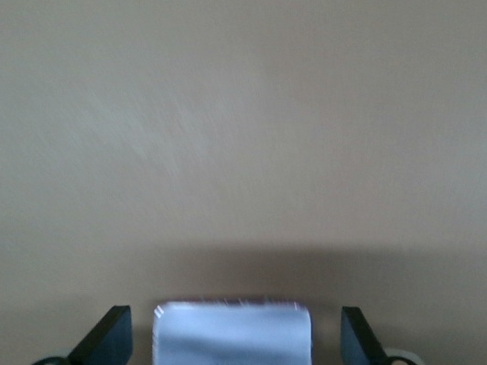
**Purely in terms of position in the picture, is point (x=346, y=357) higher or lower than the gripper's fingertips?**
In the picture, point (x=346, y=357) appears lower than the gripper's fingertips.

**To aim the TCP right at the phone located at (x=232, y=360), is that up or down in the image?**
The gripper should go down.

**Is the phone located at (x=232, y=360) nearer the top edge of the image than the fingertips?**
No.

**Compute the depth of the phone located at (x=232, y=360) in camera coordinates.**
Roughly 15.7 centimetres from the viewpoint.

